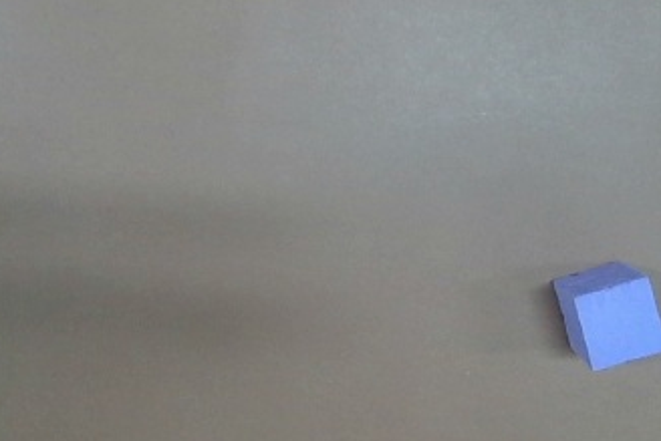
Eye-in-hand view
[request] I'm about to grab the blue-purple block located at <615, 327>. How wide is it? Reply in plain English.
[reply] Around 68 millimetres, I'd say.
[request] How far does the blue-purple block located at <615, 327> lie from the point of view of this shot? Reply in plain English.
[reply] The depth is 582 millimetres.
